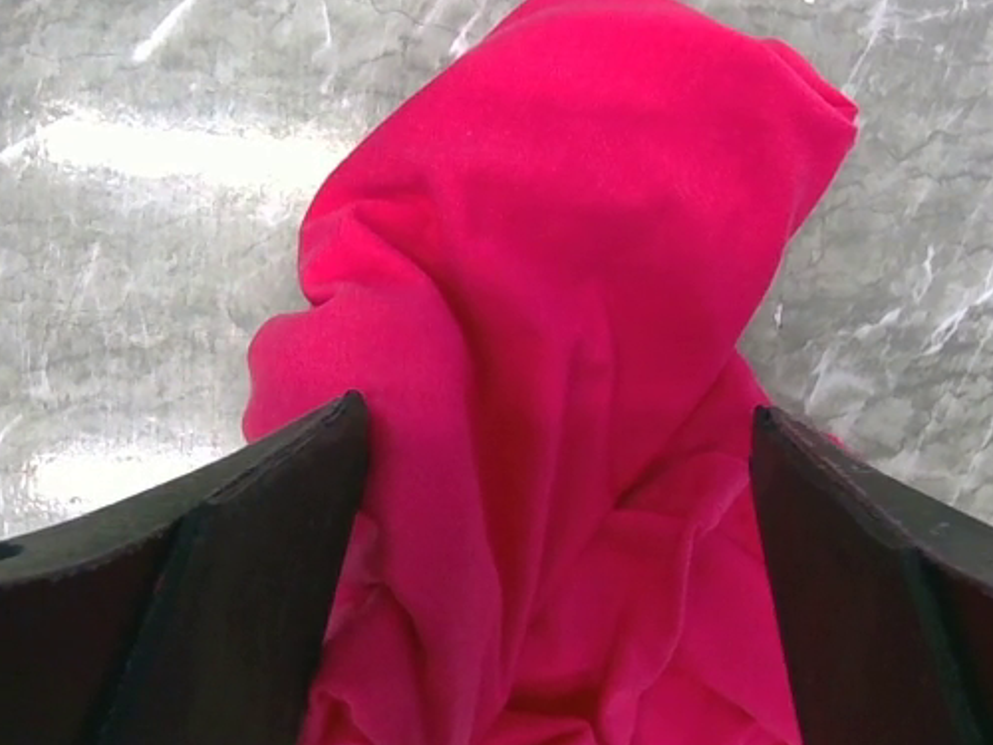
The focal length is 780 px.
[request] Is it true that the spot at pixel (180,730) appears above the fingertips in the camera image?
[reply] Nope.
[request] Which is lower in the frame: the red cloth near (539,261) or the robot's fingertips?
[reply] The robot's fingertips.
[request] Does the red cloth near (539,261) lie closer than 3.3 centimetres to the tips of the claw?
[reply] Nope.
